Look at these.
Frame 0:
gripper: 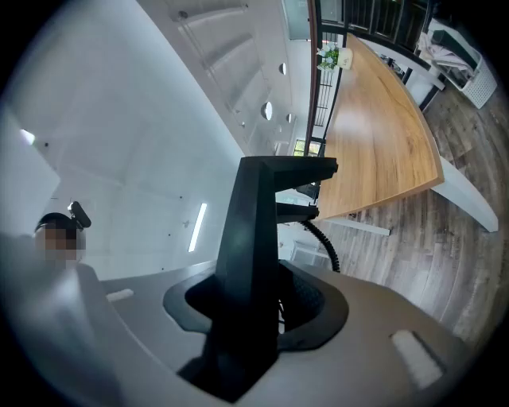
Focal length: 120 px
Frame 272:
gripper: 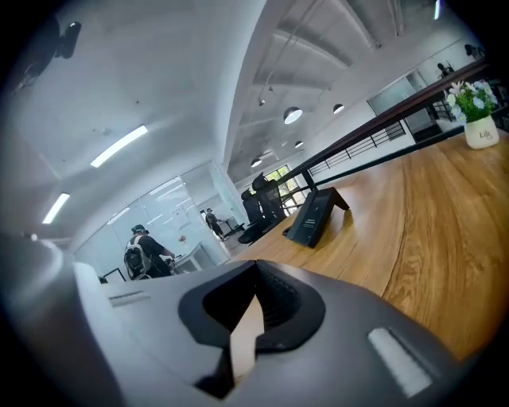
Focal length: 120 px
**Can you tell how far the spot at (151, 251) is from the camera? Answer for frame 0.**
8.0 feet

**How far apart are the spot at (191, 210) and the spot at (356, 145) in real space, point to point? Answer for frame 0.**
12.3 feet

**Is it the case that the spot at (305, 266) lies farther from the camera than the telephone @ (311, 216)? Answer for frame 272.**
no

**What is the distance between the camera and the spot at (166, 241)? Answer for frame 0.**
9.1 feet

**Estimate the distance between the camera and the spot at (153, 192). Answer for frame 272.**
8.2 feet

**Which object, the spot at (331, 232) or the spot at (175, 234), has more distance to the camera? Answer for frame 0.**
the spot at (175, 234)

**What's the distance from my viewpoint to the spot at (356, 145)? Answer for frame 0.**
1.3 feet

